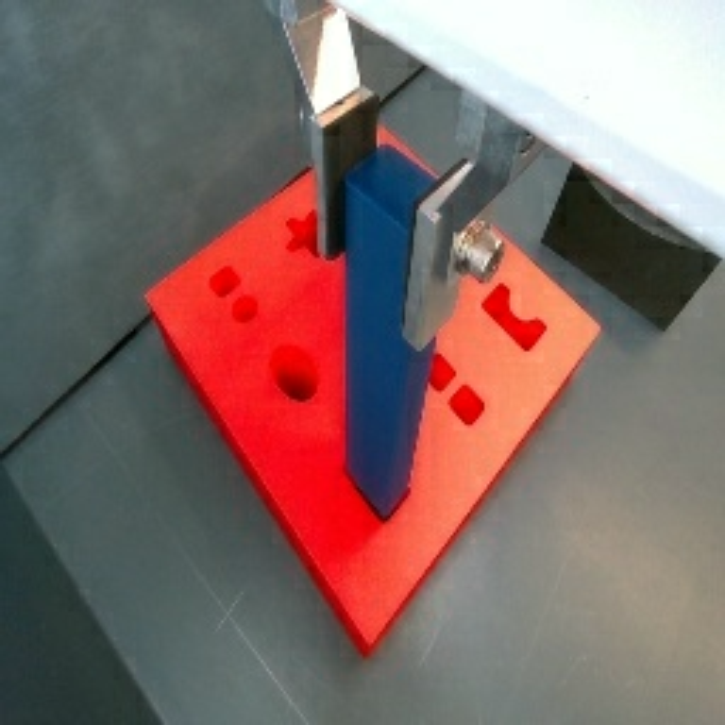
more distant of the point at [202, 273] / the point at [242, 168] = the point at [242, 168]
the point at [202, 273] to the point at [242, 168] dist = 4.4 inches
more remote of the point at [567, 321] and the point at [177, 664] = the point at [567, 321]
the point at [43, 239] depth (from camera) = 12.3 inches
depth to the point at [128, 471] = 12.2 inches
